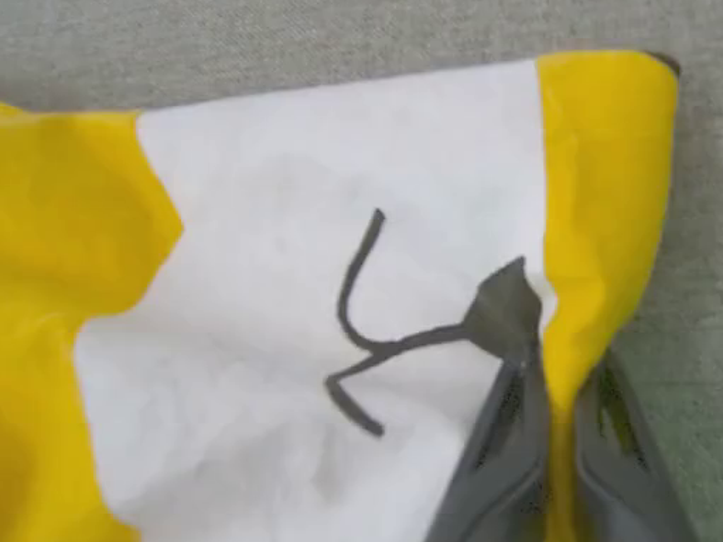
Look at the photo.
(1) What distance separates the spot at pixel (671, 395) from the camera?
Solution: 102 millimetres from the camera.
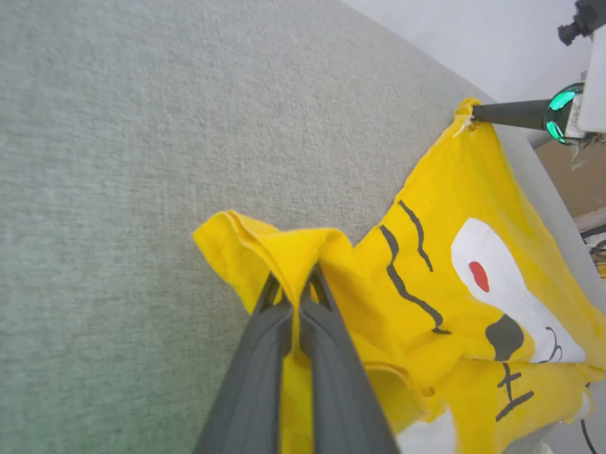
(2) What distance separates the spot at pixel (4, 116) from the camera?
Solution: 103 millimetres from the camera.
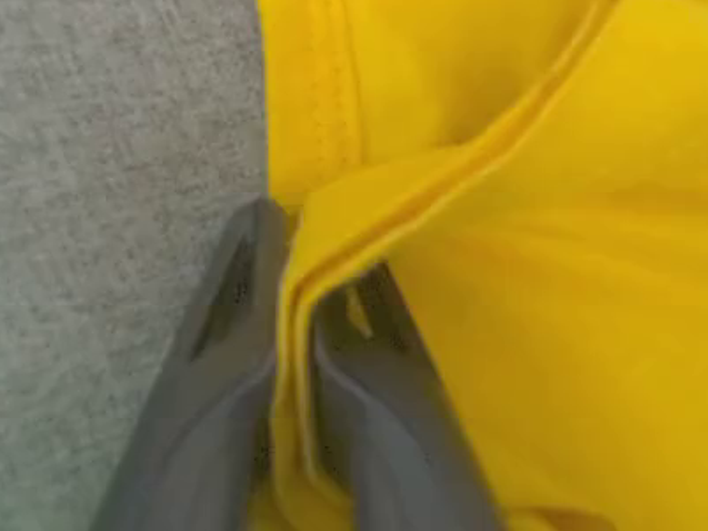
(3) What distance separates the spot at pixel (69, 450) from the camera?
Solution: 91 millimetres from the camera.
